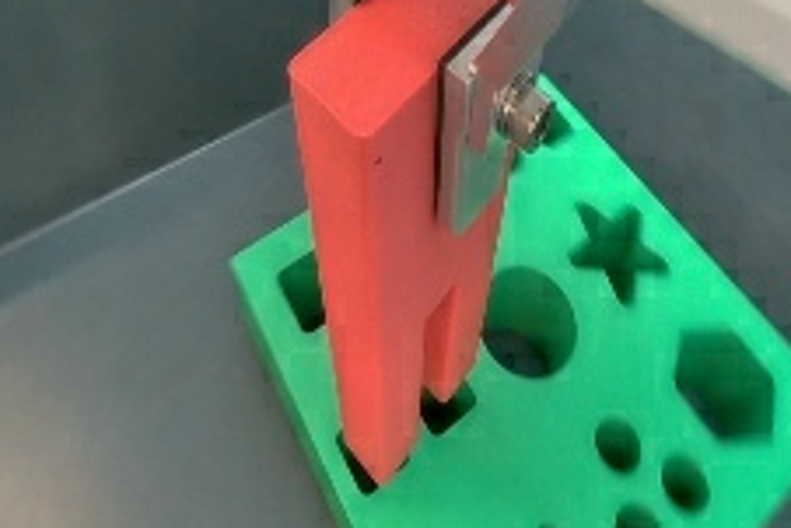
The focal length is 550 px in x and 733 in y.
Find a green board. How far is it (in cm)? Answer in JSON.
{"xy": [624, 424], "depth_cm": 26.5}
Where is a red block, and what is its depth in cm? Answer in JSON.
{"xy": [404, 295], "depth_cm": 15.3}
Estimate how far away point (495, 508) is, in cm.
24.3
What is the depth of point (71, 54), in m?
0.329
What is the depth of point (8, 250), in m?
0.354
